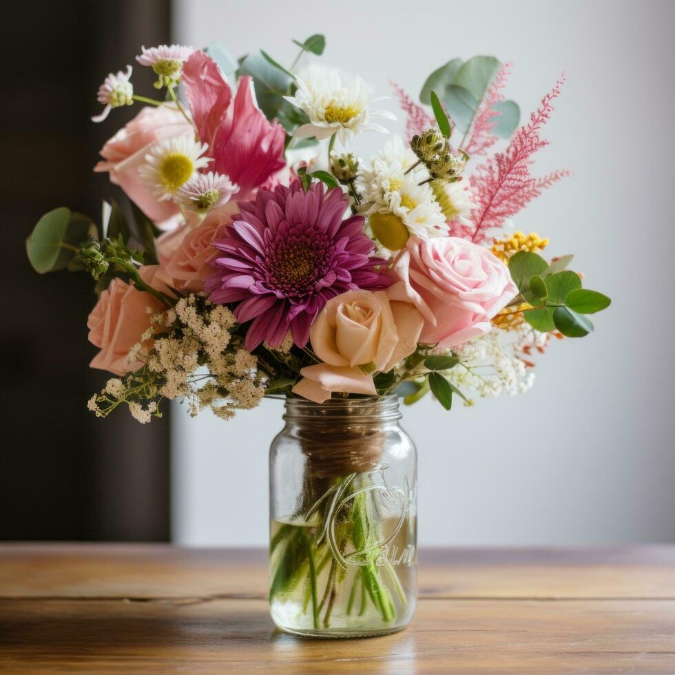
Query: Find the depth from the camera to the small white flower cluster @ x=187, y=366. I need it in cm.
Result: approx. 65.5 cm
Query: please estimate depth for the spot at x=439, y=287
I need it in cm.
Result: approx. 64.1 cm
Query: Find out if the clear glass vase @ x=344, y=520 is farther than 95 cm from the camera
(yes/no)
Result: no
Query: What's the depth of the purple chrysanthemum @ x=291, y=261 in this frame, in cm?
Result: approx. 64.5 cm
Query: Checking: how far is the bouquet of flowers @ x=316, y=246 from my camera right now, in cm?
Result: approx. 64.3 cm
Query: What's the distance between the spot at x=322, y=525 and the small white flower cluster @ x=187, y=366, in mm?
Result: approx. 124 mm
